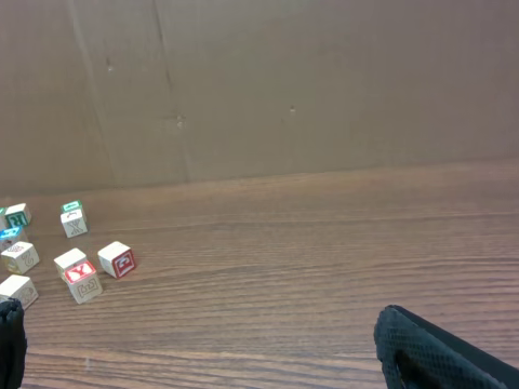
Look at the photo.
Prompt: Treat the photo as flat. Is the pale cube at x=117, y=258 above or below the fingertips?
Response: above

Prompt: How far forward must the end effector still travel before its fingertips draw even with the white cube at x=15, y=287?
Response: about 23.4 cm

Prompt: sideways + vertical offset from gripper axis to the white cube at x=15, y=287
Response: left: 21.5 cm; down: 18.4 cm

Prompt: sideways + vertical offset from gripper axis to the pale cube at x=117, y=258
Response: left: 10.9 cm; down: 17.0 cm

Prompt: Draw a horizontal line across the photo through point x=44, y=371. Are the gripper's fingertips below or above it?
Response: above

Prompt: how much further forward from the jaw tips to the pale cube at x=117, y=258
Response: about 27.1 cm

